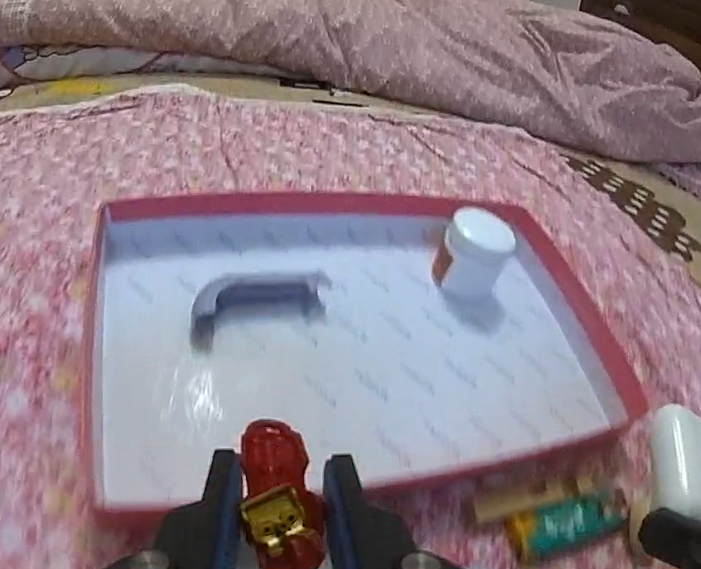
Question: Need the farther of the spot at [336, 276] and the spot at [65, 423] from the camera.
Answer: spot at [336, 276]

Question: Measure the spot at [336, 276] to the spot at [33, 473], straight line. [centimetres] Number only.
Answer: 19.3

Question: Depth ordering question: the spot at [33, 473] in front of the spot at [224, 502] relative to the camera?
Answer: no

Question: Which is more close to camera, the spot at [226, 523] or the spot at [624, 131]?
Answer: spot at [226, 523]

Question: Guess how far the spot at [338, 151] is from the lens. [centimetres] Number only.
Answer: 46.7

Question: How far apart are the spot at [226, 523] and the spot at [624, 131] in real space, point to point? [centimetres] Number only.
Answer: 88.1

